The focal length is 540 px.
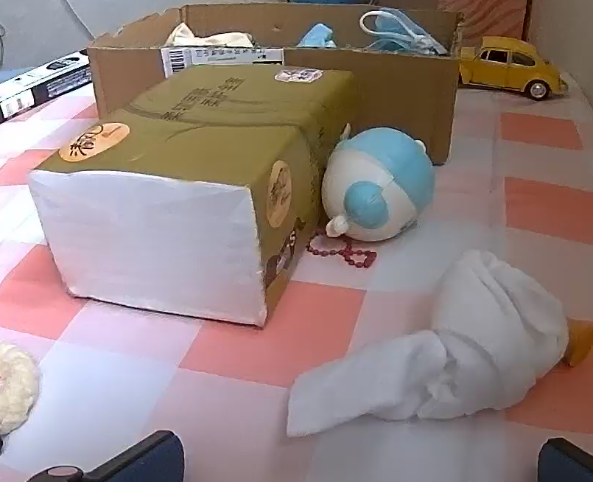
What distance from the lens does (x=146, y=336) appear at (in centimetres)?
19.8

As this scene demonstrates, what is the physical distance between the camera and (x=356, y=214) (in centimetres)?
21.9

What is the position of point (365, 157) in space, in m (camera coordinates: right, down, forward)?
(0.027, -0.034, 0.220)

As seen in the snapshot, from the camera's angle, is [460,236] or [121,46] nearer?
[460,236]

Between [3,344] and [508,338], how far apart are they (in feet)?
0.57

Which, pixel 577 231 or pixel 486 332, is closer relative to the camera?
pixel 486 332

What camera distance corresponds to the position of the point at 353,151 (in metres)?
0.22

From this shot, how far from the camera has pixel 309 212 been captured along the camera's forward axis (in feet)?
0.74

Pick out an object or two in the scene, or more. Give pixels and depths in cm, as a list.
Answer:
- scrunchie (14,368): 17.2 cm
- yellow toy car (512,67): 40.8 cm
- crumpled white cloth (456,354): 14.3 cm
- blue-and-white round toy (379,184): 21.7 cm

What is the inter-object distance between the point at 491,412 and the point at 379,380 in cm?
4.5

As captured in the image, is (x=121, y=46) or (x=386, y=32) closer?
(x=386, y=32)

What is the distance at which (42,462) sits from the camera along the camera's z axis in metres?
0.15

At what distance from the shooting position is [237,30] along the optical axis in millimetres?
419

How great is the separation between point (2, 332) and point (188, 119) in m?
0.12

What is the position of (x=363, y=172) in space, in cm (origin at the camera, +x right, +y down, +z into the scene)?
(2.6, -2.7, 21.8)

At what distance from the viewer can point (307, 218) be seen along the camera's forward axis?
22.6 centimetres

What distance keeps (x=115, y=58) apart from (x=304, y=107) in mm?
163

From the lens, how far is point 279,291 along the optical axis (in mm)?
205
